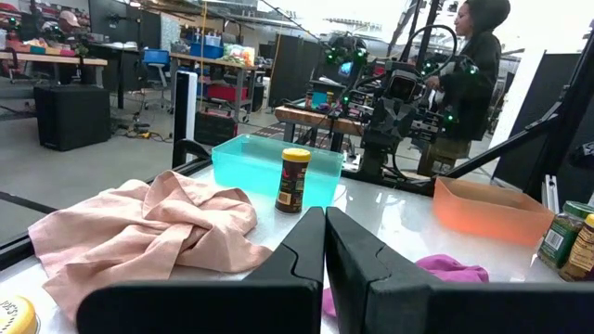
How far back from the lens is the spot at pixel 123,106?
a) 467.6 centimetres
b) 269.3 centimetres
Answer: a)
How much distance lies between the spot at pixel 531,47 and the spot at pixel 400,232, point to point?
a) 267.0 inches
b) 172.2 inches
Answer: b)
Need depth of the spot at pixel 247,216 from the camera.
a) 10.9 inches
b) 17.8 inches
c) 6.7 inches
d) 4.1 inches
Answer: b)
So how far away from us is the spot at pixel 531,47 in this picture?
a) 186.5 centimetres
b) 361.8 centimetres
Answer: b)
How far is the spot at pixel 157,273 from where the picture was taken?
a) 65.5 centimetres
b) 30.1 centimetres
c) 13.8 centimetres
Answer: b)
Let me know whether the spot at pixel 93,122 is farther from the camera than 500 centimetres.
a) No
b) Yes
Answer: a)
